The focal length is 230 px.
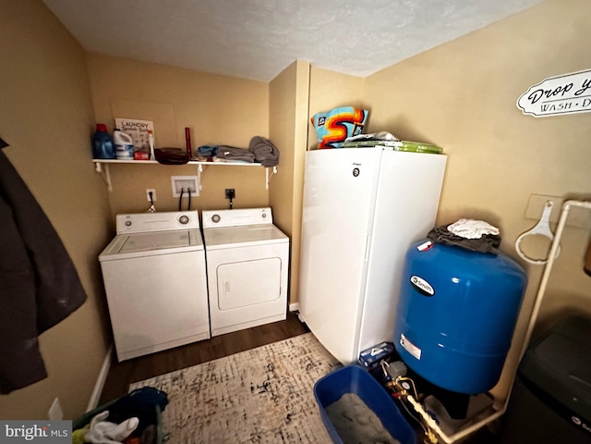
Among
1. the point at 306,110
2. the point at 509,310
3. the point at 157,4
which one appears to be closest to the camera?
the point at 509,310

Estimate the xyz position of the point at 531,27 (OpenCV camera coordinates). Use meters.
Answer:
(1.13, -0.93, 1.12)

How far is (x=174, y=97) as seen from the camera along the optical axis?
2.09 m

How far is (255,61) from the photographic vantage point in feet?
6.14

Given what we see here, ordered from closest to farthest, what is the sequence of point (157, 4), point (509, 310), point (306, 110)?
1. point (509, 310)
2. point (157, 4)
3. point (306, 110)

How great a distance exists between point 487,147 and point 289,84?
1.48m

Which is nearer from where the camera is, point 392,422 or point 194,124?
point 392,422

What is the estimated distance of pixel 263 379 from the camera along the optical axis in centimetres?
163

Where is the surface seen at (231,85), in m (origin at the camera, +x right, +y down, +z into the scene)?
(-0.61, -1.30, 2.24)

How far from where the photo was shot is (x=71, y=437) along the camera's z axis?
0.90 metres

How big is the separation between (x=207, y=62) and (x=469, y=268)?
230cm

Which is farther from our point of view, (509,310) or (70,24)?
(70,24)

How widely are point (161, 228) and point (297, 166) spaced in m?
1.34

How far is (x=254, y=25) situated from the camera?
138 cm

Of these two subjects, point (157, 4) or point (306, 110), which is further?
point (306, 110)

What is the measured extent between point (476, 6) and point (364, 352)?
6.60 ft

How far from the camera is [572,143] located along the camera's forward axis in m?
1.04

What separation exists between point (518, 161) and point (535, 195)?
192 millimetres

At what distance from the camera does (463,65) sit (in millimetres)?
1389

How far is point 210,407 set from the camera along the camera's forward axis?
4.75ft

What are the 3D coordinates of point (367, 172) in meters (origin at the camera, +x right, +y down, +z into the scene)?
(0.40, -0.27, 1.28)

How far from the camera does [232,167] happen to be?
238 centimetres

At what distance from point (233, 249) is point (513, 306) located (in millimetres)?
1689
